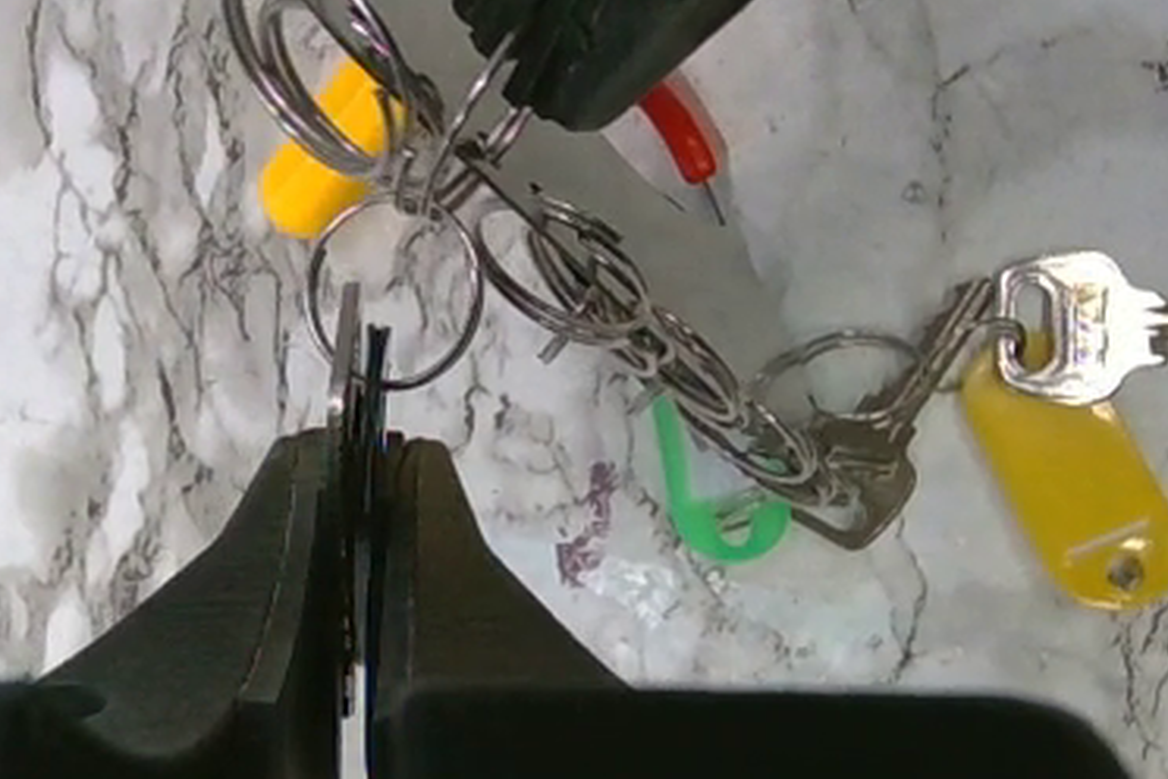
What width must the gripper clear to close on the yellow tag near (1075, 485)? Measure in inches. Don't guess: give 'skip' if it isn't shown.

I'd say 0.9 inches.

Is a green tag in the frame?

yes

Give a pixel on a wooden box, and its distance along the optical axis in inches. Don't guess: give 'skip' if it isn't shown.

skip

